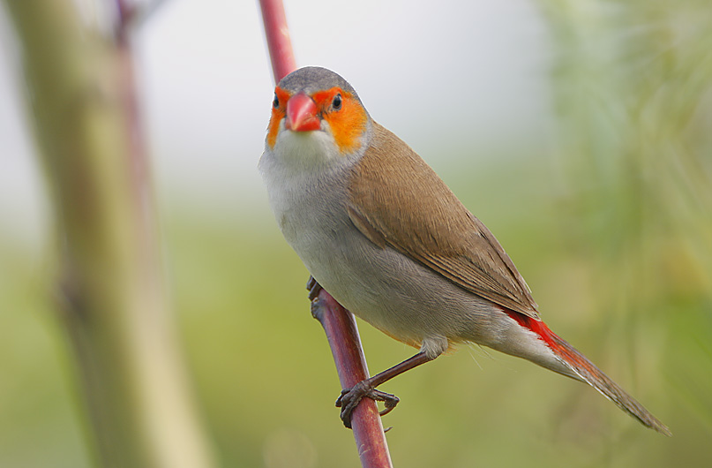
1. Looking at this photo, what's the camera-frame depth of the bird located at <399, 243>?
18.7 centimeters
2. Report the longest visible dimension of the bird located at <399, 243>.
9.2 centimeters
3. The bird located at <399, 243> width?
4.4 centimeters
